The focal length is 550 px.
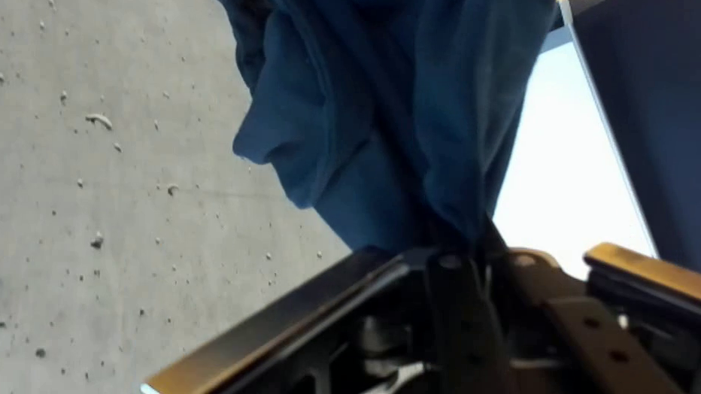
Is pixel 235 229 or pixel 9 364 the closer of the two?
pixel 9 364

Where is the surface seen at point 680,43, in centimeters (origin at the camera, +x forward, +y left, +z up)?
(262.2, -160.1, 74.8)

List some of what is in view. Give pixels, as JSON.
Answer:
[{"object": "dark navy garment", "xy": [388, 77]}]

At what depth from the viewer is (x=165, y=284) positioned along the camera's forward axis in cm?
39.7

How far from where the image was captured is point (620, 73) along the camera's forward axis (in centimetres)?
273.4

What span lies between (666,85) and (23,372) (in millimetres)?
2952

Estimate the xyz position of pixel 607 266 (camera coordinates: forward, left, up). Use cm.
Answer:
(12.1, -5.7, -1.5)

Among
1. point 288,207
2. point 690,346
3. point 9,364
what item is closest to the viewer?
point 690,346

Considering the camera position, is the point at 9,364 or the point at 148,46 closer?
the point at 9,364

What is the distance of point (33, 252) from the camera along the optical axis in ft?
1.123

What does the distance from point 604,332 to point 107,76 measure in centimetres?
41.1

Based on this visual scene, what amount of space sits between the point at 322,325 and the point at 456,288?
28mm

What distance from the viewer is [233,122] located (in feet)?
1.610

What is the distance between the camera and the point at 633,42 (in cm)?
272.0

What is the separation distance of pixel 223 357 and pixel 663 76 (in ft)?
9.980

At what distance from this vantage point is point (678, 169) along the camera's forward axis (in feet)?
8.454

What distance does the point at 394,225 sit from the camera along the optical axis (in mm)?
157

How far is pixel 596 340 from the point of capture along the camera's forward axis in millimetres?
92
